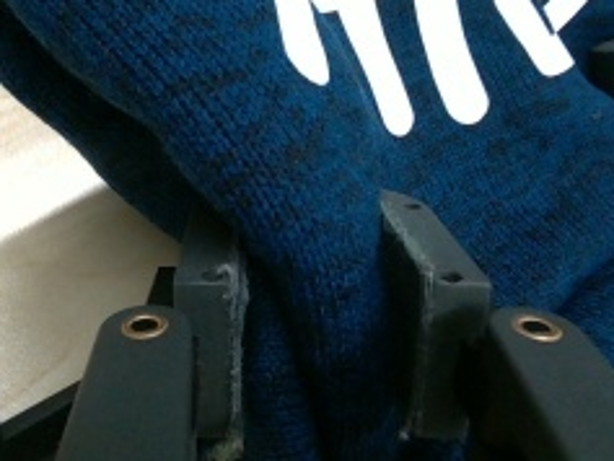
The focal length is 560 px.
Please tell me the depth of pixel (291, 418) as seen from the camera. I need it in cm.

It's about 8.6 centimeters away.

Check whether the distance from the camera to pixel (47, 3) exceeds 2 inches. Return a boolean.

True

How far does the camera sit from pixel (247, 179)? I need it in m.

Depth: 0.080 meters.

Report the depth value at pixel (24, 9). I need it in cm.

About 7.1 centimeters from the camera.

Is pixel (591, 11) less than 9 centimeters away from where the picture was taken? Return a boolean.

False

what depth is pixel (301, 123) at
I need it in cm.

It's 8.5 centimeters away.

